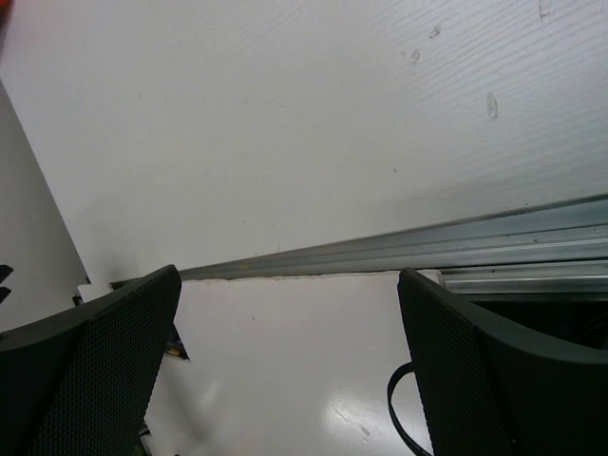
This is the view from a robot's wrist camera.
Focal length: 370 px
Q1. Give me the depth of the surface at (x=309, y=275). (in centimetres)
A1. About 32.8cm

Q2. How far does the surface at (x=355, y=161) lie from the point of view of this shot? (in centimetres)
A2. About 25.9cm

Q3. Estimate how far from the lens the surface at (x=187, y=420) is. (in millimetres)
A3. About 644mm

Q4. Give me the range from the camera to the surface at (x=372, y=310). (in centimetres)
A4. About 28.9cm

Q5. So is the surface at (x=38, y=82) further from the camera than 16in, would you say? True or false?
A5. True

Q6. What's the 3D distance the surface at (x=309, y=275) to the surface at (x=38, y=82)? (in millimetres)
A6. About 554mm

